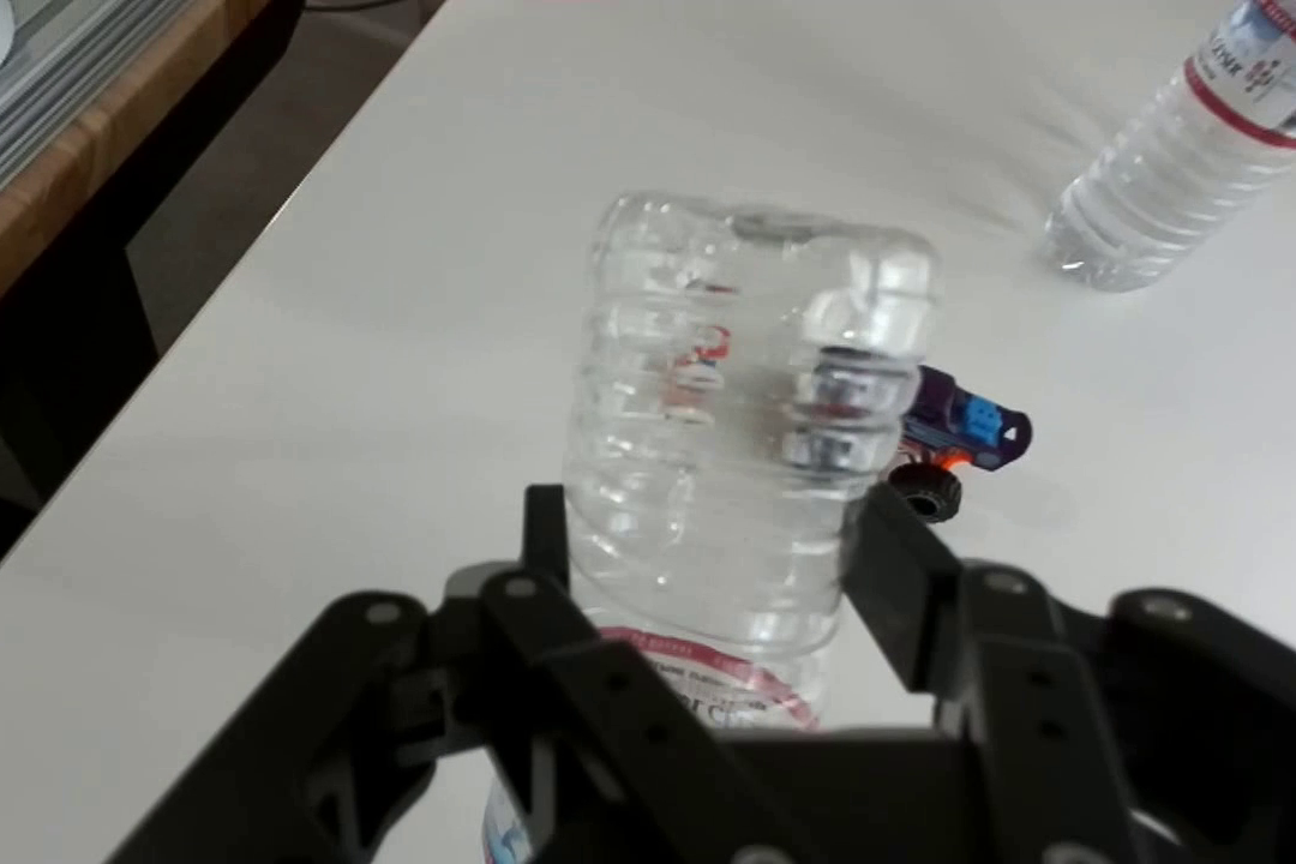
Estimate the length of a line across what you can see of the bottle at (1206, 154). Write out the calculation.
Physical size ~ 6.1 cm
Edge pixels: (1151, 103), (1253, 198)
Apparent size = sqrt((1253 - 1151)**2 + (198 - 103)**2) = 139 px
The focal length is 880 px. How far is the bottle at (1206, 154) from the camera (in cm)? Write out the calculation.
Depth = focal length * physical size / apparent size = 880 * 6.1 / 139 = 38.6 cm
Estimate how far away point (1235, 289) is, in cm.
47.0
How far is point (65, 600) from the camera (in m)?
0.278
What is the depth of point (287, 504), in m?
0.307
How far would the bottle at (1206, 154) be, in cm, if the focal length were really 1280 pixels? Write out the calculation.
Depth = focal length * physical size / apparent size = 1280 * 6.1 / 139 = 56.2 cm
